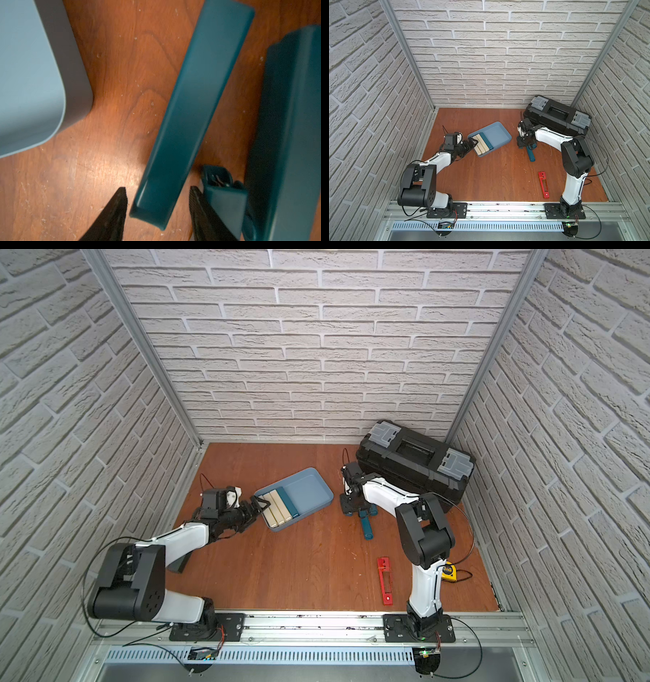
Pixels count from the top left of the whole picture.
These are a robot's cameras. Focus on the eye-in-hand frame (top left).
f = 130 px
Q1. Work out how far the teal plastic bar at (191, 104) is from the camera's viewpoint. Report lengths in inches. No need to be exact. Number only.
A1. 3

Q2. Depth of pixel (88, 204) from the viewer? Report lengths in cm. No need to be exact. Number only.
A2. 13

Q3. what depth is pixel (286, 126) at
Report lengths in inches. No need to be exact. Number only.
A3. 3

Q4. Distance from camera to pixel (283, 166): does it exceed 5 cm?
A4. Yes.

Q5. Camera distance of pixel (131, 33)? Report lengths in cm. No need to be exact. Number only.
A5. 10

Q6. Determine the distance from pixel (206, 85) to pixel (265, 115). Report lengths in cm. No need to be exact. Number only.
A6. 5

